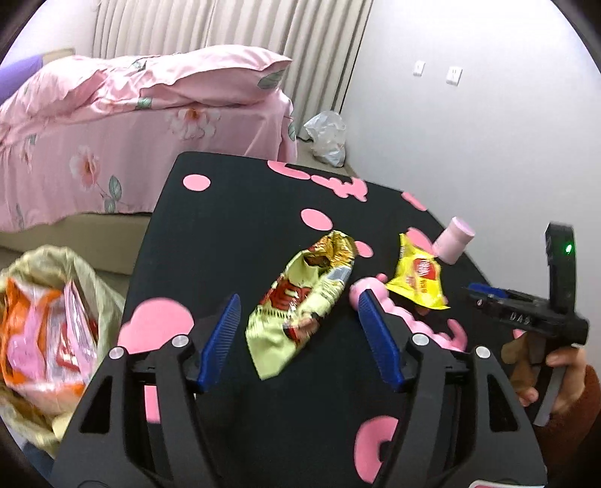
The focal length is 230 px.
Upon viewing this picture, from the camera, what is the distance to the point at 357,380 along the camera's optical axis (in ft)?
0.478

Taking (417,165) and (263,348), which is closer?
(263,348)

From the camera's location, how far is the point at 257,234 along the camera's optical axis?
240 millimetres

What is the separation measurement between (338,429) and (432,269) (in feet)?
0.704

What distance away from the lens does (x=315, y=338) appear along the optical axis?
16.7cm

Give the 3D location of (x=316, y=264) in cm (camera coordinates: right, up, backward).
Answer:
(1.6, -2.1, -19.4)

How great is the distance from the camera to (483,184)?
0.623 metres

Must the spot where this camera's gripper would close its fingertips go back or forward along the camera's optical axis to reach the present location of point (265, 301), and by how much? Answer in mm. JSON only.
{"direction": "forward", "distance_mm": 31}

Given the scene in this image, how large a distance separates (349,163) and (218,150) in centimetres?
151.8

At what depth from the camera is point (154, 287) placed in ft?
0.505

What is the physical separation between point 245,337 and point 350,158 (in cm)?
181.5

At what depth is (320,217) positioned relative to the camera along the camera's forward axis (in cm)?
30.3

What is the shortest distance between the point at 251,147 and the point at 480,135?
83.5 cm

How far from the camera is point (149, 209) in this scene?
0.478 m

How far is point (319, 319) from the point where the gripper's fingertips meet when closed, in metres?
0.038

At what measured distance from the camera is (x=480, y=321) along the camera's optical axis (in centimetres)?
23.9

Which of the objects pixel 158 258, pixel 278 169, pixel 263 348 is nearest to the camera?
pixel 263 348

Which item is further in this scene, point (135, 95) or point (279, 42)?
point (279, 42)

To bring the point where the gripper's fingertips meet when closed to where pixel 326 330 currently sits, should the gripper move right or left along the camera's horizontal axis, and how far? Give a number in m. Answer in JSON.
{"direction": "right", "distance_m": 0.023}

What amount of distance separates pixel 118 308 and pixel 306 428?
186mm

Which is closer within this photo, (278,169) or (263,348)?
(263,348)

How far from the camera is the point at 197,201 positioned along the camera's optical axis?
0.252m

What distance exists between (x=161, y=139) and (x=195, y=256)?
34.1 centimetres

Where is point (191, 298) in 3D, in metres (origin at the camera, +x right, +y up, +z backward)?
(-0.082, -0.045, -0.160)

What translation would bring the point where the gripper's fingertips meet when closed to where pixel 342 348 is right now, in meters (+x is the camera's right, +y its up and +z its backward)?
(0.036, -0.051, -0.034)

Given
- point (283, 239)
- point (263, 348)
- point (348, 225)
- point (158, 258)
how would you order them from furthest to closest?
point (348, 225)
point (283, 239)
point (158, 258)
point (263, 348)

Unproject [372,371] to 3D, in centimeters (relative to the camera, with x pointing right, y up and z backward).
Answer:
(5.9, -10.4, -15.4)
